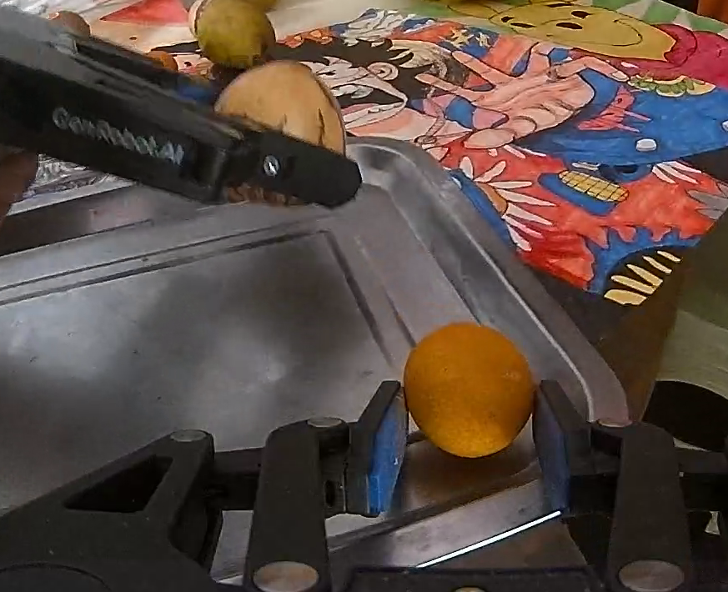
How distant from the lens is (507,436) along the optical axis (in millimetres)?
133

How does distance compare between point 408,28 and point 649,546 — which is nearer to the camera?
point 649,546

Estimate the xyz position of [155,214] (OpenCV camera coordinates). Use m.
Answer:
(-0.096, -0.035, 0.273)

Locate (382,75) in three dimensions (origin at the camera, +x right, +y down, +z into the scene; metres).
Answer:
(0.010, -0.148, 0.405)

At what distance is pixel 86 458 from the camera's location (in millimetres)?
176

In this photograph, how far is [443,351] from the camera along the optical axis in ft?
0.455

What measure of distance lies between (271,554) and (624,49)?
18.97 inches

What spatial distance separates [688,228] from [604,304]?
66mm

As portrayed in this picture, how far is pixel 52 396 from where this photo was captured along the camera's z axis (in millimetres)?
195

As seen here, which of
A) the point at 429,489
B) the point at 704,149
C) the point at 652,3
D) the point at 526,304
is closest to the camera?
the point at 429,489

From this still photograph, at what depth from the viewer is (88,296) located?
9.26 inches

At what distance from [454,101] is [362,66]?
0.090 m

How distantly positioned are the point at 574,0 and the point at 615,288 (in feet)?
1.468

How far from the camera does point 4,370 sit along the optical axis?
20.6 centimetres

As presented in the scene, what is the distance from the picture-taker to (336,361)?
0.200 meters

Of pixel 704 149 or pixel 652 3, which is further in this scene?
pixel 652 3

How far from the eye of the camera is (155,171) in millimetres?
147

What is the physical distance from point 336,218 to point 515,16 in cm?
36.5

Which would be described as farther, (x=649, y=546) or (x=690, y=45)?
(x=690, y=45)

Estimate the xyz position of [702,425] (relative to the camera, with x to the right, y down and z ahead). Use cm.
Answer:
(40.6, 16.7, 67.1)

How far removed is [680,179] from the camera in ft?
0.877

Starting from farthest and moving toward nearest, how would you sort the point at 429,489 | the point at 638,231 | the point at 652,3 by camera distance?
the point at 652,3 → the point at 638,231 → the point at 429,489
